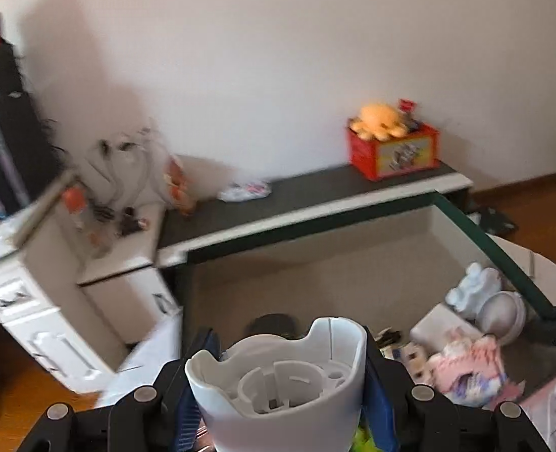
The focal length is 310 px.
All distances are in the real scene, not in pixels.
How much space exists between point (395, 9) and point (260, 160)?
86.7 centimetres

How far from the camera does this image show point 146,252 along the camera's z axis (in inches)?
36.78

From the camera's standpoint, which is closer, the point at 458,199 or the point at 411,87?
the point at 458,199

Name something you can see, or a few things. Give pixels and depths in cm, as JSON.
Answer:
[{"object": "white plastic housing", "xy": [282, 417], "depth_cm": 6.9}, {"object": "shallow box", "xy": [481, 239], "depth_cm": 24.3}]

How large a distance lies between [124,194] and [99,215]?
135 millimetres

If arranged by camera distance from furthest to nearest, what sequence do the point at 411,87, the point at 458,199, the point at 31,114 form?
1. the point at 411,87
2. the point at 458,199
3. the point at 31,114

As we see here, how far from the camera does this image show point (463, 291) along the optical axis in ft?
0.719

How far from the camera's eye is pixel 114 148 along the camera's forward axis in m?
1.045

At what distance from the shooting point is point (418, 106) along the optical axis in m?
1.224

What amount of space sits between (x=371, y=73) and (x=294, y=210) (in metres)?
0.656

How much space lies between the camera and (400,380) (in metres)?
0.077

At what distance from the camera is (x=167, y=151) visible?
1.114 metres

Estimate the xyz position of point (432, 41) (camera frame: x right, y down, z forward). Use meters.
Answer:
(0.667, -0.826, 1.072)

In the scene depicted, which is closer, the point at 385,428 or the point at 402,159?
the point at 385,428

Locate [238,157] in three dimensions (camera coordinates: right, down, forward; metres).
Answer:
(-0.155, -0.268, 1.191)

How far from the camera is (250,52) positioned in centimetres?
100.0

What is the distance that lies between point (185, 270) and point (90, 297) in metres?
0.871

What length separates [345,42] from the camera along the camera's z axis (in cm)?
103.5
